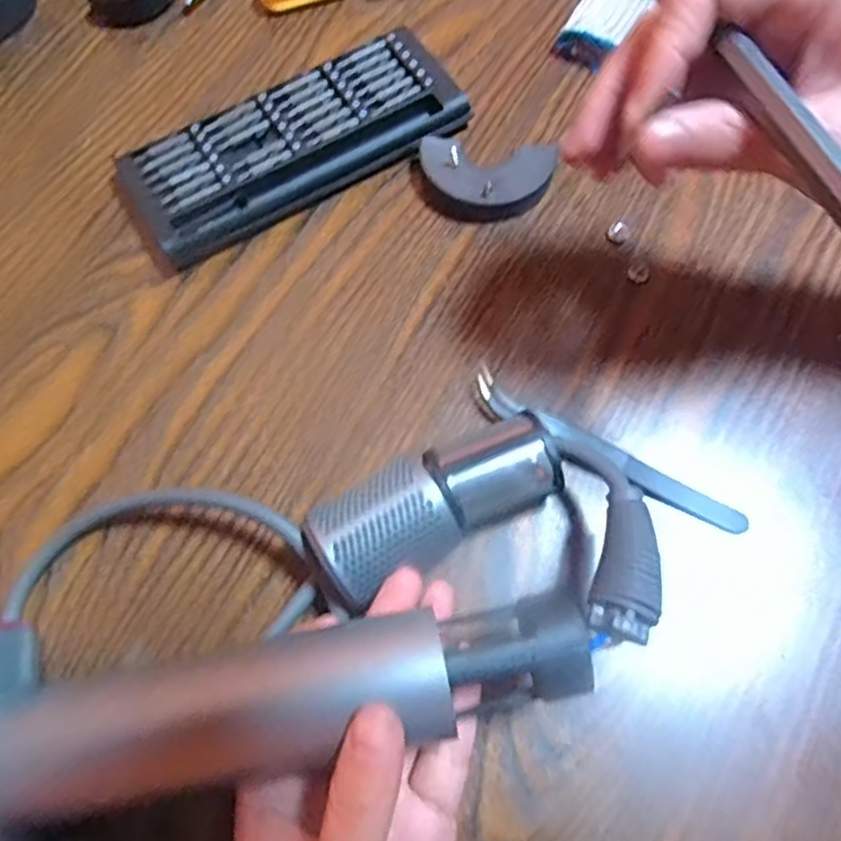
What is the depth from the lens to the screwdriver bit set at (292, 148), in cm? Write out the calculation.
Opposite edges: (137, 219), (443, 66)
Actual size parallel to the image plane ~ 15.9 cm
Apparent size = sqrt((443 - 137)**2 + (219 - 66)**2) = 342 px
Focal length ~ 690 px
Depth = focal length * actual size / apparent size = 690 * 15.9 / 342 = 32.1 cm
